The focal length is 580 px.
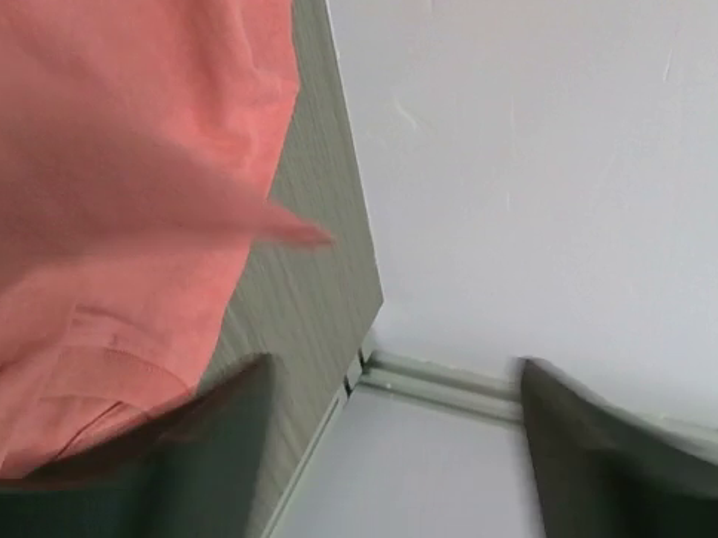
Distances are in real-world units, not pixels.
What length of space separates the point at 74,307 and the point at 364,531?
32.6cm

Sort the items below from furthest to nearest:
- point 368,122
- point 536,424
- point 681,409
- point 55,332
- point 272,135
point 681,409, point 368,122, point 272,135, point 55,332, point 536,424

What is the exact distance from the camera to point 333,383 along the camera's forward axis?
0.411 meters

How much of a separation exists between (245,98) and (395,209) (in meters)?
0.178

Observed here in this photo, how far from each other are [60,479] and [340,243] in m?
0.317

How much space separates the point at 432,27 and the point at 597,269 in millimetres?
180

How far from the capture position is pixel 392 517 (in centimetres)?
44.6

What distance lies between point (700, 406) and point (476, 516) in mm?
188

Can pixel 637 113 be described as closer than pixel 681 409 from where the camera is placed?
Yes

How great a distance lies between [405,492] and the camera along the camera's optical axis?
458 millimetres

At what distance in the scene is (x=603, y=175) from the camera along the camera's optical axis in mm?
318

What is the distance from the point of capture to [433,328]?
48.0 cm

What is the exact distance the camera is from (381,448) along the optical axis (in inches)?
19.26

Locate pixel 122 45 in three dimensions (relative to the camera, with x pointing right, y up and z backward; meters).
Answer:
(-0.078, 0.074, -0.202)

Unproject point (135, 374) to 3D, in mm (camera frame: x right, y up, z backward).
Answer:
(-82, -39, -219)

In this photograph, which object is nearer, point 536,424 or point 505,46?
point 536,424

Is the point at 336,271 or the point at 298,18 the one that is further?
the point at 336,271

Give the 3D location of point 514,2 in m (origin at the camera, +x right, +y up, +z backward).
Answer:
(0.074, 0.128, -0.278)

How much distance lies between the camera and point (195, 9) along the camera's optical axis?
216mm

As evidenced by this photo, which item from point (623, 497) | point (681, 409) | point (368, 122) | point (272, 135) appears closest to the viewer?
point (623, 497)

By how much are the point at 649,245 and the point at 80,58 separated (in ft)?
0.988

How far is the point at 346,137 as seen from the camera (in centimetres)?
36.6

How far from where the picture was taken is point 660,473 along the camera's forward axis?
0.071 meters
